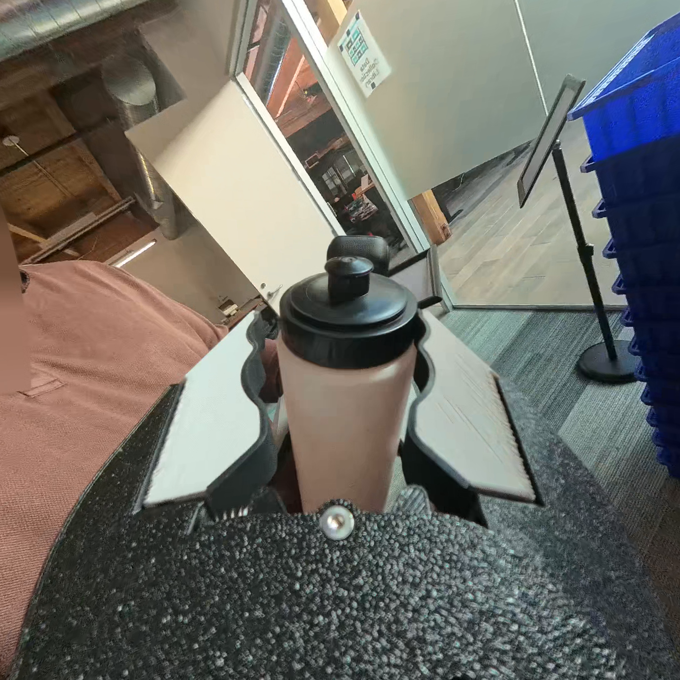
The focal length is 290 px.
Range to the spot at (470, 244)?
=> approximately 3.07 m
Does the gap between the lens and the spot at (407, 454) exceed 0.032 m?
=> yes
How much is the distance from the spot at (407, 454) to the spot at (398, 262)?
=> approximately 4.26 m
